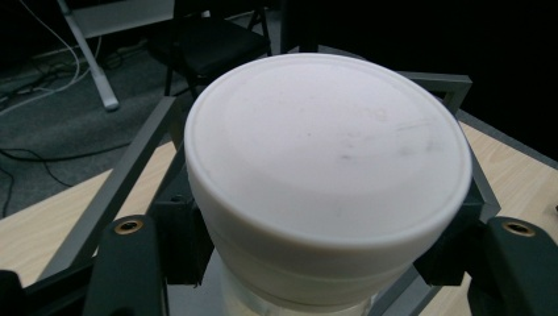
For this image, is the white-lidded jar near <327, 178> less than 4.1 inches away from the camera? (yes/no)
yes
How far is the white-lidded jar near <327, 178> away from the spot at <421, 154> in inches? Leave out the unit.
0.9
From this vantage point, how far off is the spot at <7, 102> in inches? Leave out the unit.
81.2
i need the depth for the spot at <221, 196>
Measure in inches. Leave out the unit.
2.1
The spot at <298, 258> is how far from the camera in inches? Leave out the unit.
2.1
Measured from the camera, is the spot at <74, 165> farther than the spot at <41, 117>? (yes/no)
no
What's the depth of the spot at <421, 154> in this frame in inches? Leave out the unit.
2.4
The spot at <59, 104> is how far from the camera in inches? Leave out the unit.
82.0
